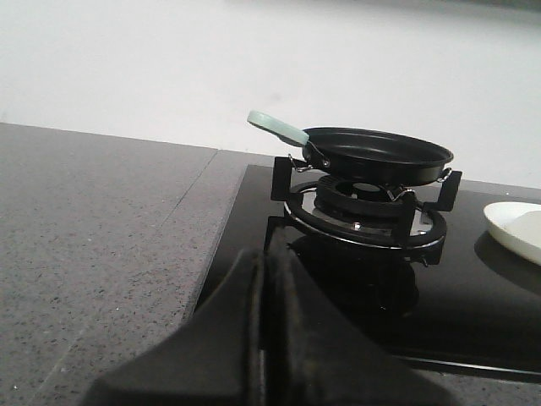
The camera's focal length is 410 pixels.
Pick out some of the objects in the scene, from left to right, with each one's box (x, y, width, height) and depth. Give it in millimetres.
1. black gas stove: [84, 157, 457, 249]; 100 mm
2. black frying pan: [249, 112, 204, 74]; 510 mm
3. white plate: [484, 202, 57, 64]; 486 mm

